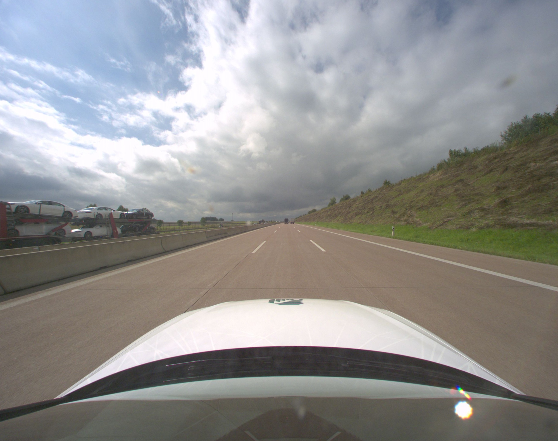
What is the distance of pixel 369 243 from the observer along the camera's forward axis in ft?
44.8

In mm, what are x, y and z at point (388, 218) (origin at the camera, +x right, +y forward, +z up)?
(15407, 30370, 111)

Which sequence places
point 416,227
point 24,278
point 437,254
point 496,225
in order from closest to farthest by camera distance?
point 24,278 → point 437,254 → point 496,225 → point 416,227

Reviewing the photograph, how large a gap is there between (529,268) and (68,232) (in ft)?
91.7

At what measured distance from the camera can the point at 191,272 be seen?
6.34 metres

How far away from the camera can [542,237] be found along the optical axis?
413 inches

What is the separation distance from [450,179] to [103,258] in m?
35.9

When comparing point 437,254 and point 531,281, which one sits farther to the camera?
point 437,254

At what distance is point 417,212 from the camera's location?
2467 centimetres

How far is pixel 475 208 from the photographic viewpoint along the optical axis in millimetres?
16751

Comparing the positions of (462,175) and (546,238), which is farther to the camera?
(462,175)

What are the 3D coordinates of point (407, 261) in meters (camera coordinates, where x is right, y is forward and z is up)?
(4.49, 7.51, -1.51)

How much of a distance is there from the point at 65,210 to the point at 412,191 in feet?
143

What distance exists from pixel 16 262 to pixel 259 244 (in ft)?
32.4

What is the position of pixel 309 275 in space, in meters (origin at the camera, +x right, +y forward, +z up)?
(0.75, 5.83, -1.56)

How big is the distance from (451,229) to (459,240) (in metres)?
3.41

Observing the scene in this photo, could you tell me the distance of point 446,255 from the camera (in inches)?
342

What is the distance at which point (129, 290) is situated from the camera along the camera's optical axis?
475 centimetres

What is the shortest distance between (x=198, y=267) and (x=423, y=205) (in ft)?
87.6

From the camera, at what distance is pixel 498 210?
15.1 metres

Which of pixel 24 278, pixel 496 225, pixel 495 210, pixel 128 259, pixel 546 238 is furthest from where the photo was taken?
pixel 495 210

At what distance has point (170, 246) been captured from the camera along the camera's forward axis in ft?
37.2

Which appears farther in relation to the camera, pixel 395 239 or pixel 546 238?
pixel 395 239
